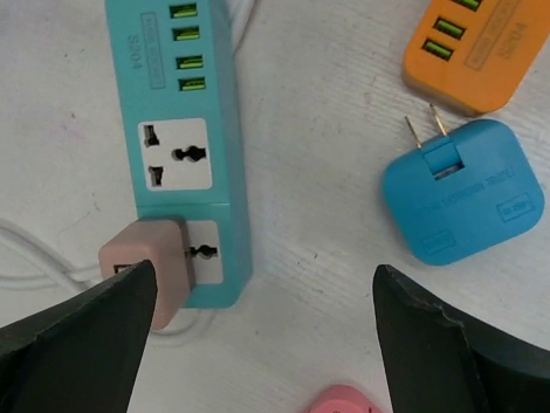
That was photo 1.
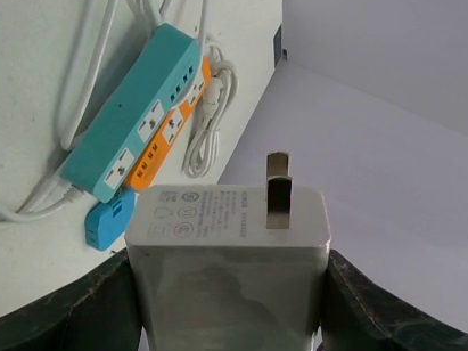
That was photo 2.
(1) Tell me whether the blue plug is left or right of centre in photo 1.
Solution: right
